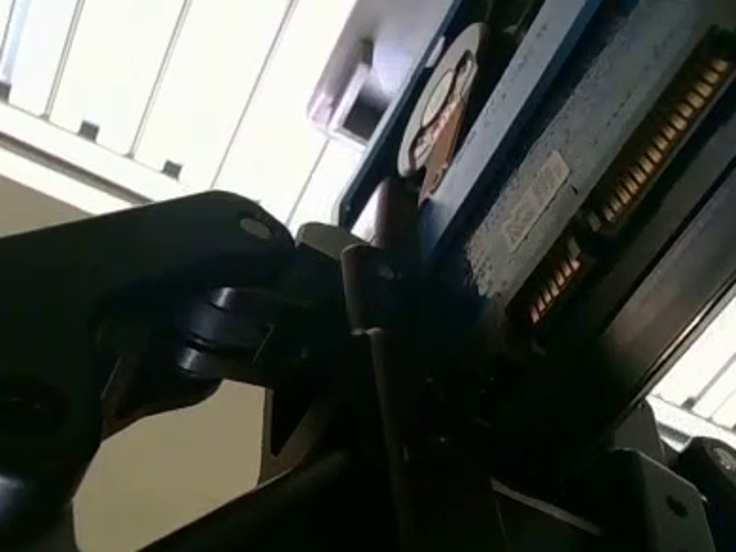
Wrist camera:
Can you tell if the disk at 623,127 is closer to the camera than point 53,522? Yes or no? no
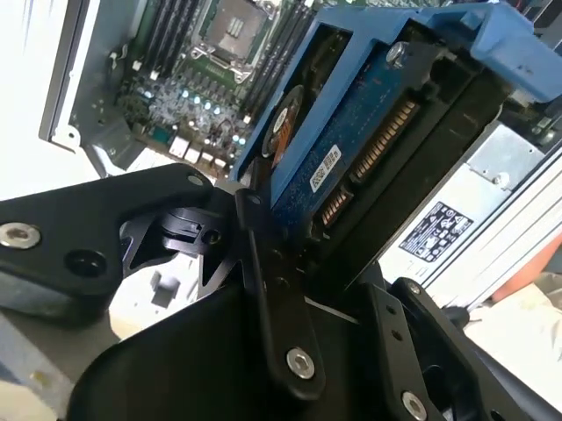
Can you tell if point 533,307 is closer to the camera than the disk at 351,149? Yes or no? no
